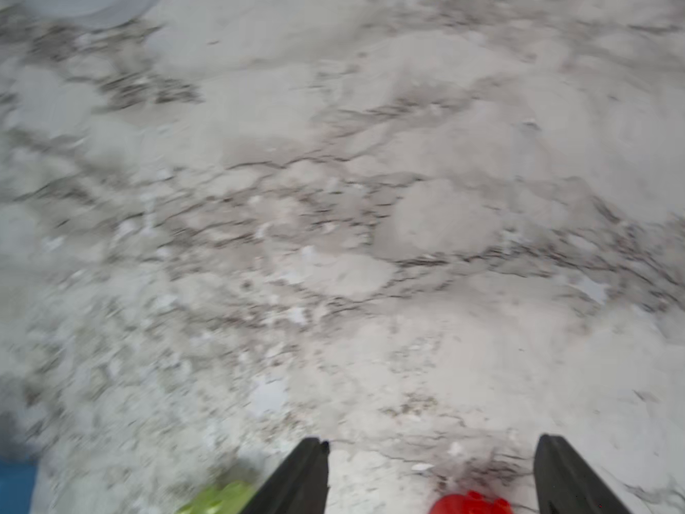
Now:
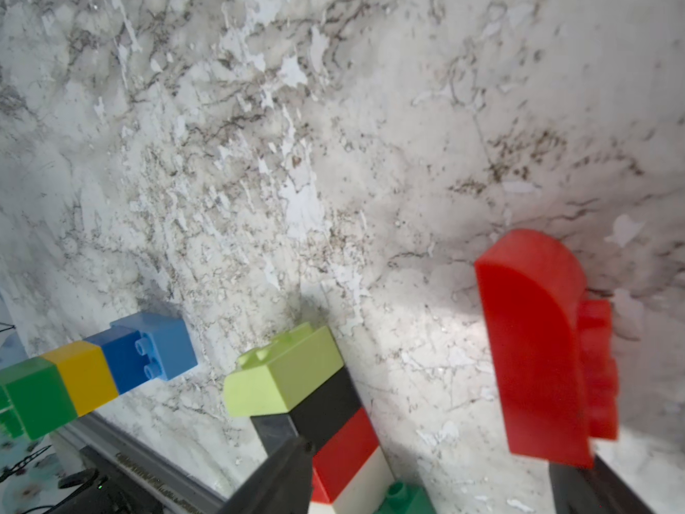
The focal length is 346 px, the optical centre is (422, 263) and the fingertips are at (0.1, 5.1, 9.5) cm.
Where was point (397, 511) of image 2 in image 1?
out of view
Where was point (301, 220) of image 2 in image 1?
[263, 402]
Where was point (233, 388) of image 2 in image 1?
out of view
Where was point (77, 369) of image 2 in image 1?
out of view
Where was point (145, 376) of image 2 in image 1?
out of view
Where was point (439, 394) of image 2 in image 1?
out of view
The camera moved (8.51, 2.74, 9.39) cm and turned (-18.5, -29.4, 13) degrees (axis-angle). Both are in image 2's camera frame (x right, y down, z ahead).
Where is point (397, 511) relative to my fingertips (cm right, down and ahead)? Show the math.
Match in image 1: out of view, so can't triangulate
Depth by eye ≈ 14.3 cm
Right of the camera ≈ -1.0 cm
Down from the camera ≈ 9.6 cm
From the fingertips = (right, down, depth) - fingertips = (-1.0, 9.6, 14.3) - (0.1, 5.1, 9.5) = (-1.1, 4.5, 4.8) cm
Would closing now pinch that exact spot? no
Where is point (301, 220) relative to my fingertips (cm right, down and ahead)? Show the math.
Match in image 1: (263, 402)
Lens distortion: small
With the camera's turn undone = (263, 402) rotated by (18.5, 29.4, -13) degrees = (473, 285)
Shift in x = 473 - 301 = 172 px
Pixels from centre = 473 - 422 = 51 px
Depth = (focal length · move right - pixels from centre · move ahead) / shift = (346 · 8.51 - 51 · 9.39) / 172 = (2944.46 - 478.89) / 172 = 2465.57 / 172 = 14.3 cm
Right of the camera ≈ -5.0 cm
Down from the camera ≈ -1.6 cm
From the fingertips = (right, down, depth) - fingertips = (-5.0, -1.6, 14.3) - (0.1, 5.1, 9.5) = (-5.1, -6.7, 4.8) cm
Would closing now pinch that exact spot? no
